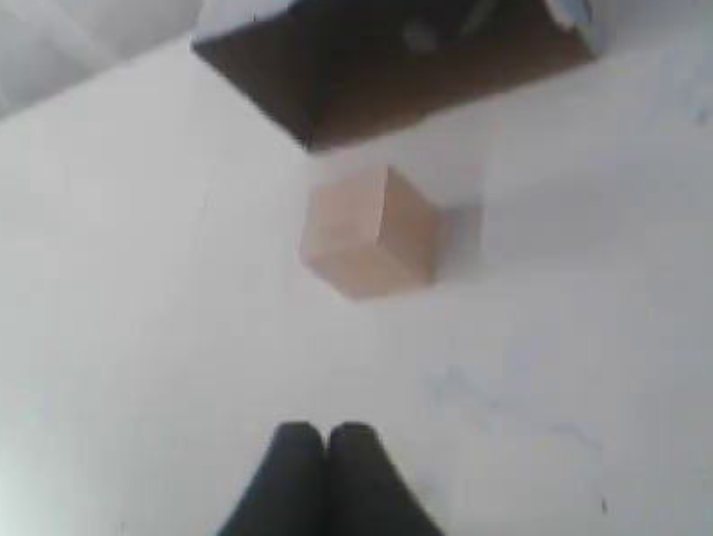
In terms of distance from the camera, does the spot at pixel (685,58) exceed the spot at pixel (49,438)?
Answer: no
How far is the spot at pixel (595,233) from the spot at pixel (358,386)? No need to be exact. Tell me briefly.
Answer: About 16 cm.
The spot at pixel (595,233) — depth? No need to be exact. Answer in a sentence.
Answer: Its depth is about 51 cm.
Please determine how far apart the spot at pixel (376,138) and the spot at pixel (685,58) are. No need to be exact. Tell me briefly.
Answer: About 21 cm, straight-line.
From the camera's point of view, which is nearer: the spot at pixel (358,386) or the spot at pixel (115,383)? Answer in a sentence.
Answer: I'd say the spot at pixel (358,386).
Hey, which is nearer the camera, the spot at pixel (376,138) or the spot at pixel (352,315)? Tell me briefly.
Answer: Closer: the spot at pixel (352,315)
